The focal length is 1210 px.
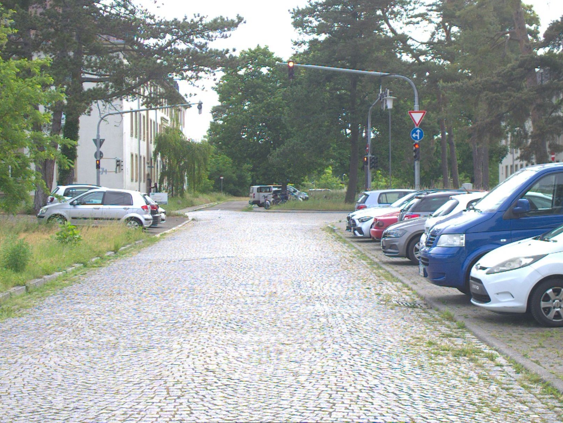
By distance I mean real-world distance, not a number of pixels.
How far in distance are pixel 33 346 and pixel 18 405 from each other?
3.45 m

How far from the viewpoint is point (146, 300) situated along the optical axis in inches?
655

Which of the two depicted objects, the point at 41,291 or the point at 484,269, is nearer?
the point at 484,269

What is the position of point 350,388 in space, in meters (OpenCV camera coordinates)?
(0.54, 1.37, 9.41)

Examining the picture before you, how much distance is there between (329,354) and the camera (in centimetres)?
1135

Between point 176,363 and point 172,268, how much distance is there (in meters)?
12.8

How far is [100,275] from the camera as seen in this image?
2222cm

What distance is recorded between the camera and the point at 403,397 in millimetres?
9101

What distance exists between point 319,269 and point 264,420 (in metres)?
15.3

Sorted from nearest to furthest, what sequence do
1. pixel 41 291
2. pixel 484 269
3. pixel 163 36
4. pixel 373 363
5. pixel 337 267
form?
pixel 373 363 → pixel 484 269 → pixel 41 291 → pixel 337 267 → pixel 163 36

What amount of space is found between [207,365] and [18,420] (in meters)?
2.79

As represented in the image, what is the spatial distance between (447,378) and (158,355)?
106 inches

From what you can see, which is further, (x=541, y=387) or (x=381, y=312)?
(x=381, y=312)

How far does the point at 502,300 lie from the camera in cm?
1411

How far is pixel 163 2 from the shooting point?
6198 cm

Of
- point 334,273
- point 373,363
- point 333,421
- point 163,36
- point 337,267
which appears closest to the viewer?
point 333,421

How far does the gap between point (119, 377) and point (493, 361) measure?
12.4 feet

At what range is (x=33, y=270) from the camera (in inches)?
789

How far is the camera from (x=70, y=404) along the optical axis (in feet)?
28.2

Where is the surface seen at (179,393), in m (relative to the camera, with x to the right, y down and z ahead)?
(-0.77, 1.35, 9.05)

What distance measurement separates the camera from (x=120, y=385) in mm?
9410

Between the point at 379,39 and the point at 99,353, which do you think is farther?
the point at 379,39

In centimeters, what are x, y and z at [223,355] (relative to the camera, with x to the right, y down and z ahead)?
(-53, 132, 1116)
